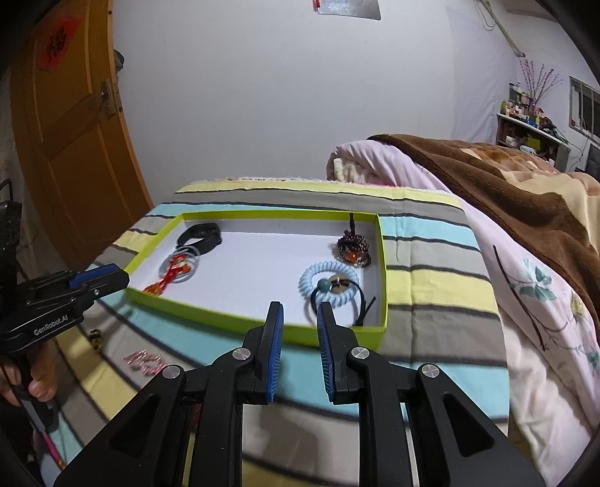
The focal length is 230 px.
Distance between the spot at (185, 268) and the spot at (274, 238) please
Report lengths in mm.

I'd say 115 millimeters.

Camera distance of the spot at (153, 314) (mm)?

I'd say 207 millimeters.

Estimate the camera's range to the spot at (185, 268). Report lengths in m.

It's about 0.245 meters away.

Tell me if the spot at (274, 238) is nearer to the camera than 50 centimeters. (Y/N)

Y

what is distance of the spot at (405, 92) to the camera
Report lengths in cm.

About 108.2 centimeters.

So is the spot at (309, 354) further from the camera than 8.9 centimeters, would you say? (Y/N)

Y

